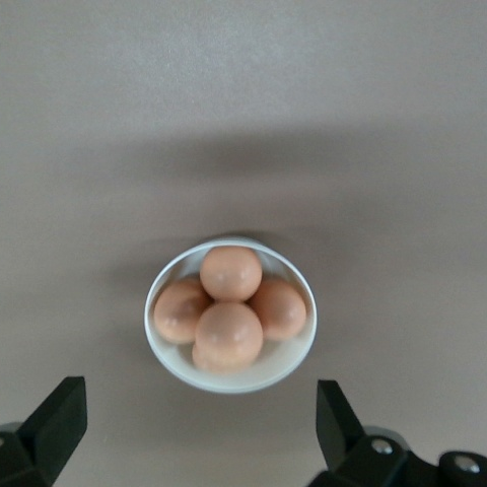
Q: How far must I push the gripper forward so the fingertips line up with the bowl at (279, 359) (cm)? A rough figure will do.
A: 13 centimetres.
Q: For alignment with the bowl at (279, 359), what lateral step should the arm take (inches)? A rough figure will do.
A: 2 inches right.
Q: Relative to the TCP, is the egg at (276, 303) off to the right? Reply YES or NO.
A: YES.
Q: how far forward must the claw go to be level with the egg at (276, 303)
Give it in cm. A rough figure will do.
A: 11 centimetres.
